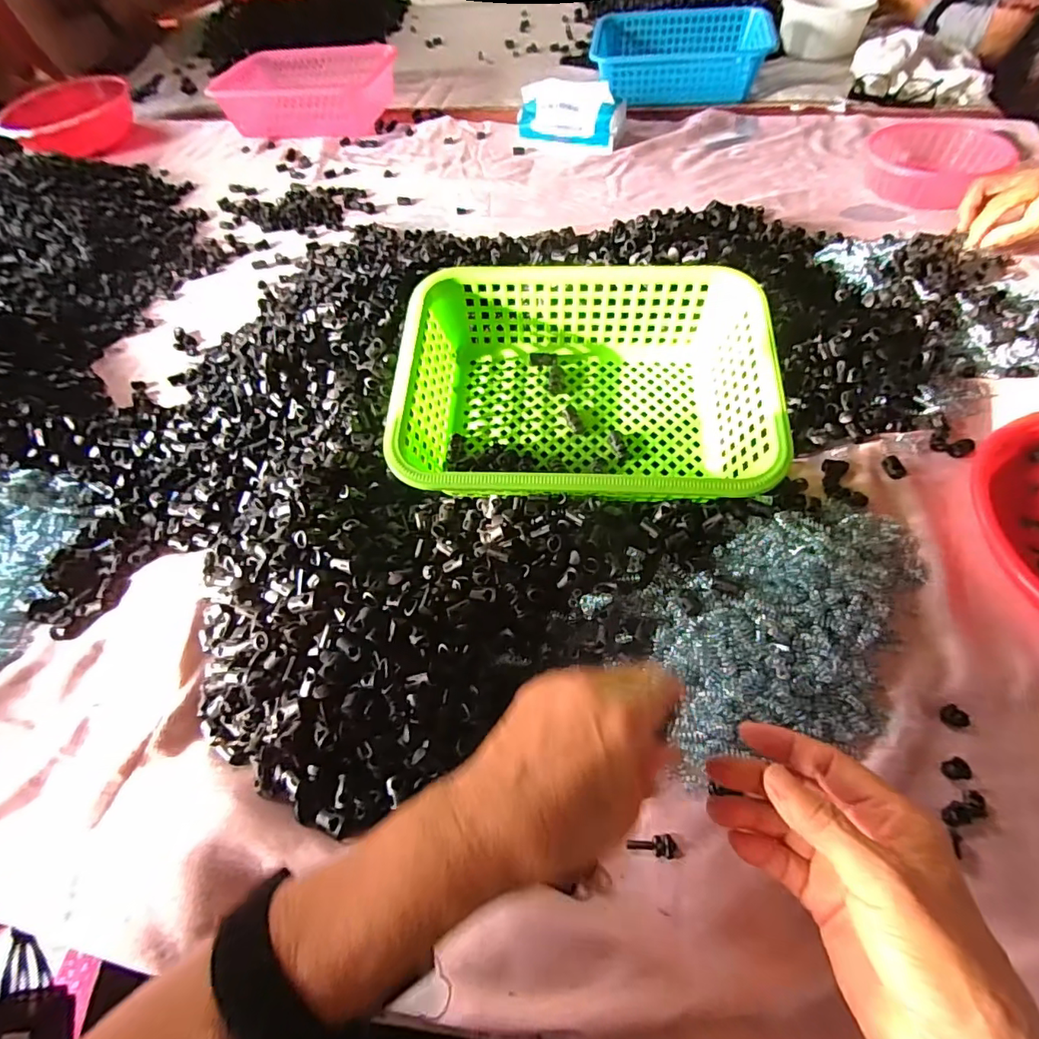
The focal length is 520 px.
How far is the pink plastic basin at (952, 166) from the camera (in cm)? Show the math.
Endpoints: (865, 161), (1019, 161)
Actual size: about 21.6 cm
Size in the image = 1019 - 865 = 154 px
Distance = focal length * actual size / size in the image = 520 * 21.6 / 154 = 72.9 cm
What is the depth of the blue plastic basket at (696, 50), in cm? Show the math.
Endpoints: (589, 55), (778, 48)
Actual size: about 33.8 cm
Size in the image = sqrt((778 - 589)^2 + (55 - 48)^2) = 189 px
Distance = focal length * actual size / size in the image = 520 * 33.8 / 189 = 93.0 cm
